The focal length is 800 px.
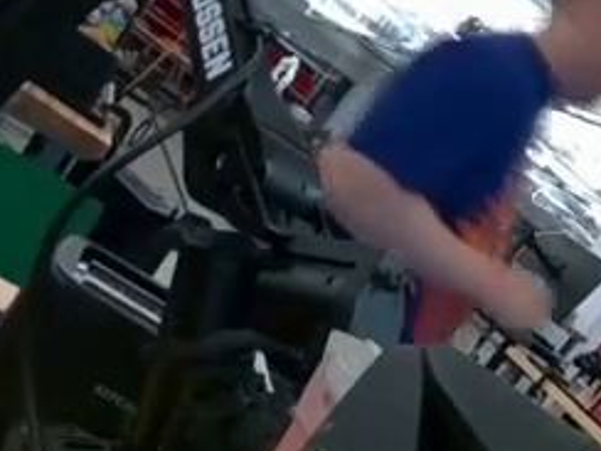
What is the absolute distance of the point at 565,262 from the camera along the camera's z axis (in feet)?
11.742

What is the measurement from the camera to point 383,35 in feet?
16.308

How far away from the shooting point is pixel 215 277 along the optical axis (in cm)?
42.9

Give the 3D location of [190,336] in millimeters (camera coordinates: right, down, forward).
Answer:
(-58, 59, 430)

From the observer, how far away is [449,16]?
4.968m

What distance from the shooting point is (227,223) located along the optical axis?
0.448 metres

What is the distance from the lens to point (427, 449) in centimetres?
9.5

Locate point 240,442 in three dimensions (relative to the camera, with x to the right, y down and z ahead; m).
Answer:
(-0.031, 0.112, 0.412)

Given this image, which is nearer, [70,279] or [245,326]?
[245,326]

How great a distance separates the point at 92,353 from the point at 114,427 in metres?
0.057

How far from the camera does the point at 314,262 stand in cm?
41.8

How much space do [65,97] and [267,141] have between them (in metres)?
1.612

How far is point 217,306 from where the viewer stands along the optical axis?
0.427 metres

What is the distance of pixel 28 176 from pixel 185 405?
1.406m

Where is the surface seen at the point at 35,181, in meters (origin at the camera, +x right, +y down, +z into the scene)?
(-0.559, -0.093, 1.722)

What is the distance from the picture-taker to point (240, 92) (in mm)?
459

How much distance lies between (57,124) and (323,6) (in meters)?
3.388

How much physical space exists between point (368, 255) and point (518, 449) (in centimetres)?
34.8

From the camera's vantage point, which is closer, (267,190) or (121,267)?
(267,190)

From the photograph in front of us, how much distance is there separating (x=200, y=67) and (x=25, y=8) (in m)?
0.191
